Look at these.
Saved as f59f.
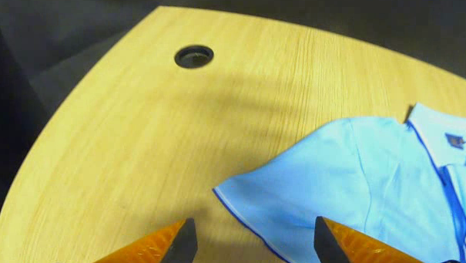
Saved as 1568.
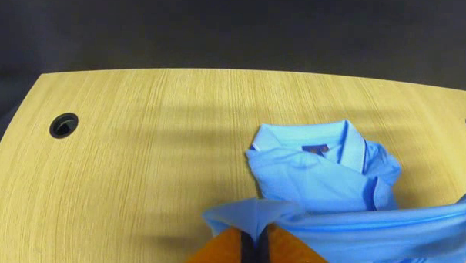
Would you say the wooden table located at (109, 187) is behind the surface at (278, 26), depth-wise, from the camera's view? no
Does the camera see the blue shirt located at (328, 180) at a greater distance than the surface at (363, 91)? no
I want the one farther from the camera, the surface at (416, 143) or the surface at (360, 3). surface at (416, 143)
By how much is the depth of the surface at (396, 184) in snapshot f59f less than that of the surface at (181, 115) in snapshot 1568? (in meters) 0.157
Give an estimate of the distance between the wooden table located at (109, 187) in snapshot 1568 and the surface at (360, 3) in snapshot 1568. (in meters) 0.448
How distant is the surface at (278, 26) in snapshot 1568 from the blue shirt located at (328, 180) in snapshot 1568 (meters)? 0.258
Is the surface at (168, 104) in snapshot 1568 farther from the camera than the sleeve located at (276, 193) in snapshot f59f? yes
